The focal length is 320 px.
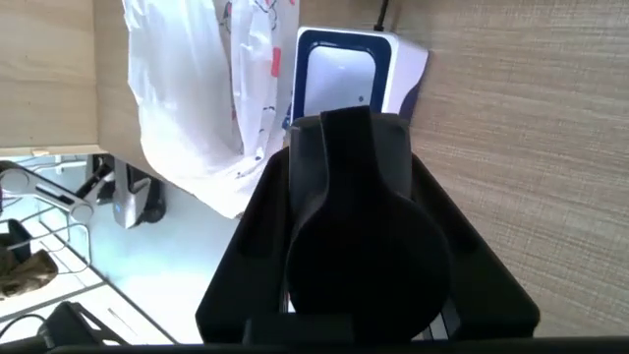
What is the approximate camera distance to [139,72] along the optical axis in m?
0.41

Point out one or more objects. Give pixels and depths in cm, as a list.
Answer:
- scanner (343, 72): 25.1 cm
- bag (192, 98): 42.0 cm

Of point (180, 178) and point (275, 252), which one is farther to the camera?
point (180, 178)

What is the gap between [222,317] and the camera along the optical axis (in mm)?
67

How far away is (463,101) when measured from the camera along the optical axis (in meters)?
0.26

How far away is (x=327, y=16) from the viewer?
0.33 meters

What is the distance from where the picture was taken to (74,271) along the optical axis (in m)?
2.63

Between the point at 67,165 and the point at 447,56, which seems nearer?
the point at 447,56

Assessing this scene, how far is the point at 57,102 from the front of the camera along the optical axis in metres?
0.62

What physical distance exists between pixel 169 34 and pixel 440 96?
346mm

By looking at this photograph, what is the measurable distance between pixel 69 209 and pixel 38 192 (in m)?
0.15

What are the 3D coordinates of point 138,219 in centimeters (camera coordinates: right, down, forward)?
(-96.2, 23.1, 175.4)

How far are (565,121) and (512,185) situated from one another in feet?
0.18

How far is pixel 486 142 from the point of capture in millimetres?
254

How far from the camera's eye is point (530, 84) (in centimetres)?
23.3

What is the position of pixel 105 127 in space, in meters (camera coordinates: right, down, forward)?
(-0.432, -0.104, 0.664)

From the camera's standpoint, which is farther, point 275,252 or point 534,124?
point 534,124

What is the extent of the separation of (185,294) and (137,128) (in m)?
1.55
